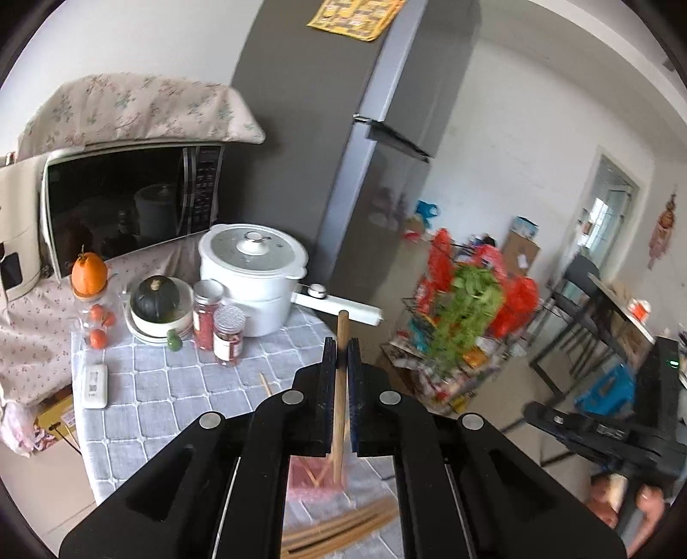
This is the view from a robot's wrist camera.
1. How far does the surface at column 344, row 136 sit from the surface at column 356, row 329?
0.85 metres.
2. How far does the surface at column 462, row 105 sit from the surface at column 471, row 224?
1.31 metres.
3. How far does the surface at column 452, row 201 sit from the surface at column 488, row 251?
2.35 metres.
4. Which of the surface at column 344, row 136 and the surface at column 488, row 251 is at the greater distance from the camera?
The surface at column 344, row 136.
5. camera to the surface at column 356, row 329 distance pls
1.21 metres.
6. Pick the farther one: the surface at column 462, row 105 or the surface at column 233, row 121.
The surface at column 462, row 105.
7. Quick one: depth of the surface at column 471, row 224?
2.52 metres.
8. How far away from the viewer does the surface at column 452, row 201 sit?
2.56 metres.
